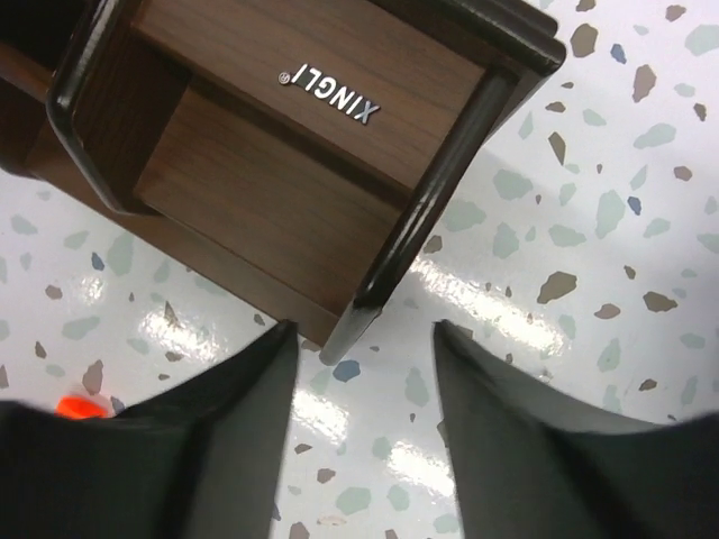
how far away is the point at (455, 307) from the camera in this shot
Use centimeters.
around 25.1 centimeters
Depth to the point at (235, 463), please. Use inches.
around 3.3 inches
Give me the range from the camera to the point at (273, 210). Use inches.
around 6.5 inches
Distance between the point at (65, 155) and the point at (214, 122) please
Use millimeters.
around 97 millimeters
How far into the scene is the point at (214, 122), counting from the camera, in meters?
around 0.163 meters
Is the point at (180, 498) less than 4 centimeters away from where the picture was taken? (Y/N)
N
